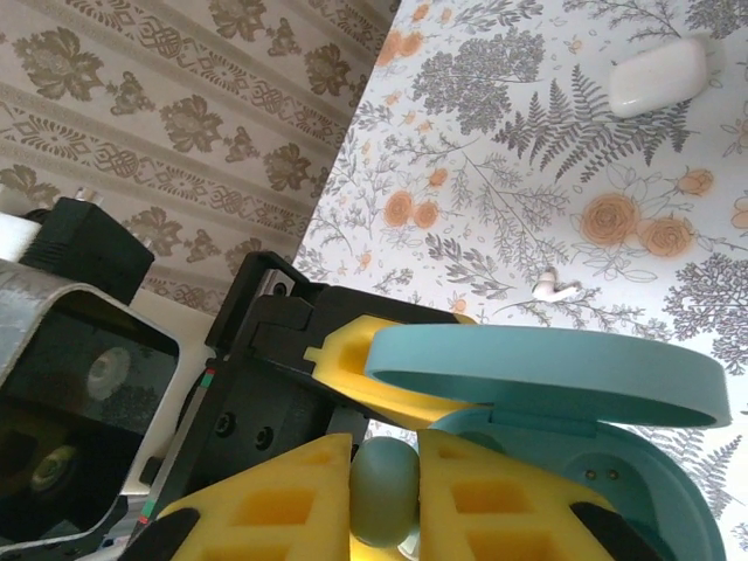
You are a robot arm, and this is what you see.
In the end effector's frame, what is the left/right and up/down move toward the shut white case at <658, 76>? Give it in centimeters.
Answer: 19.5cm to the right / 6.7cm up
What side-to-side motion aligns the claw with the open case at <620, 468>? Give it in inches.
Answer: 1.8in to the right
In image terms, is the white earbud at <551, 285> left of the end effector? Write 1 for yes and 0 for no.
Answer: 0
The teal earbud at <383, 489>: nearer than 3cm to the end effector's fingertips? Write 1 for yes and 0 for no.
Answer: 1
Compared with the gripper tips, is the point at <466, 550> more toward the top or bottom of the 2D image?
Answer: Bottom
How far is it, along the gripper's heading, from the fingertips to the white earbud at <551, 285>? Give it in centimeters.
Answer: Roughly 24.6cm
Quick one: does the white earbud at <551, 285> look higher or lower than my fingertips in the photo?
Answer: Higher
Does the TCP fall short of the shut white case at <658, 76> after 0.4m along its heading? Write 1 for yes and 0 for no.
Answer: 0
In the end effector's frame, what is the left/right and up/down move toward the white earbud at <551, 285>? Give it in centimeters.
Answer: 13.4cm to the right / 8.1cm down
